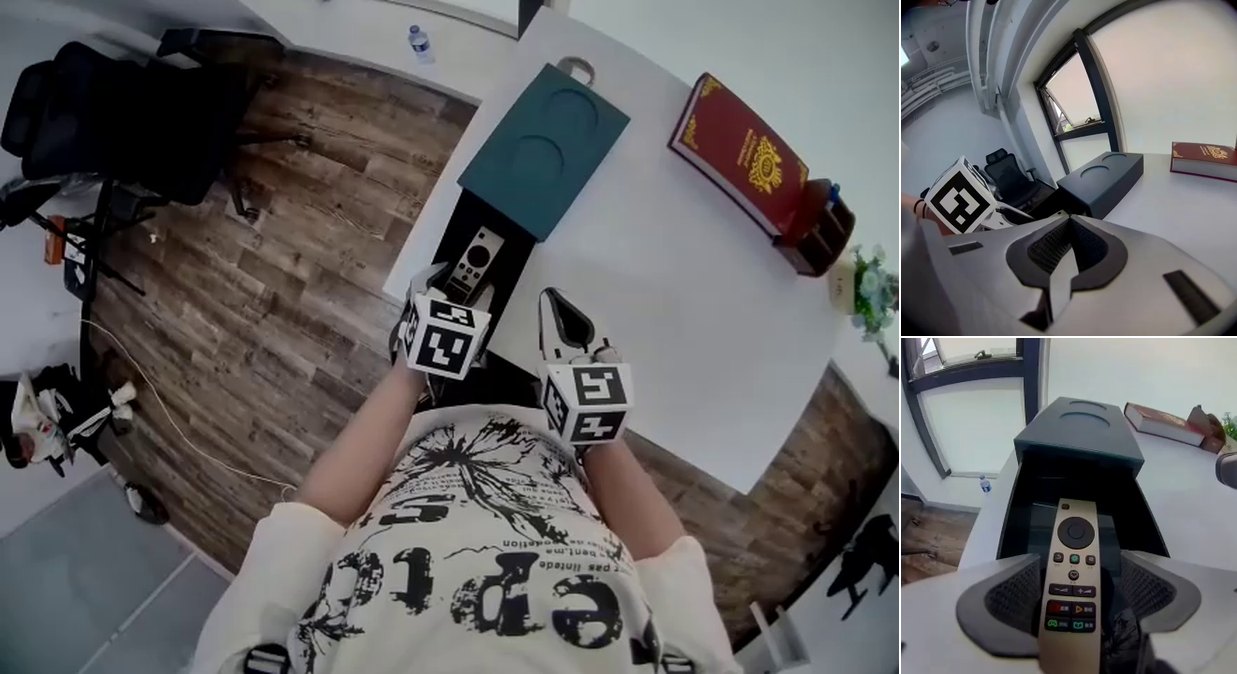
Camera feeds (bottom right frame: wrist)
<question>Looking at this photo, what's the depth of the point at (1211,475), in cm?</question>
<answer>25.9 cm.</answer>
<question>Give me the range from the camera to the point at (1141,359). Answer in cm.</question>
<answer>43.3 cm.</answer>
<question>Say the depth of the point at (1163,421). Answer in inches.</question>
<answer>12.6 in.</answer>
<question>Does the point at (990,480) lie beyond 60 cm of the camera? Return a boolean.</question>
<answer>True</answer>
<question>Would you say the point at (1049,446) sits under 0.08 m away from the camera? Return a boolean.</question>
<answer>False</answer>
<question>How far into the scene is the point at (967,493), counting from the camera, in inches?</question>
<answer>39.7 in.</answer>
